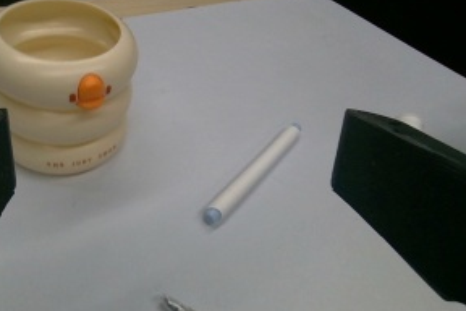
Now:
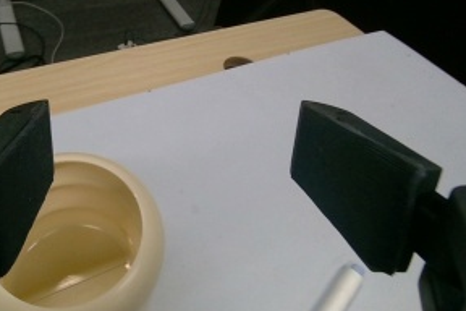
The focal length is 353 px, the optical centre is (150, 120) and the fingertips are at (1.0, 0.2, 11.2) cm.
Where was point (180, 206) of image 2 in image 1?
[149, 87]
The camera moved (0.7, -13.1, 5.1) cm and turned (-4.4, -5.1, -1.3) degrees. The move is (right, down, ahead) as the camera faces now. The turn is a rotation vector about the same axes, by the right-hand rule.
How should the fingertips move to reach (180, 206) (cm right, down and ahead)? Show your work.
In image 1: (149, 87)
Lens distortion: small
With the camera's turn undone = (149, 87) rotated by (4.4, 5.1, 1.3) degrees = (182, 60)
Disparity in y = 60 - 206 = -146 px
Pixels from centre = 60 - 120 = -60 px
Depth = (focal length * move down - pixels from centre * move ahead) / disparity = (353 * (-13.1) - (-60) * 5.1) / (-146) = (-4624.3 - (-306)) / (-146) = -4318.3 / (-146) = 29.6 cm
Right of the camera = (x - centre x) * depth / focal length = (180 - 150) * 29.6 / 353 = 2.5 cm
Down from the camera = (y - centre y) * depth / focal length = (206 - 120) * 29.6 / 353 = 7.2 cm
From the fingertips = (right, down, depth) - fingertips = (2.5, 7.2, 29.6) - (1.0, 0.2, 11.2) = (1.5, 7.0, 18.4) cm
Between the fingers? no
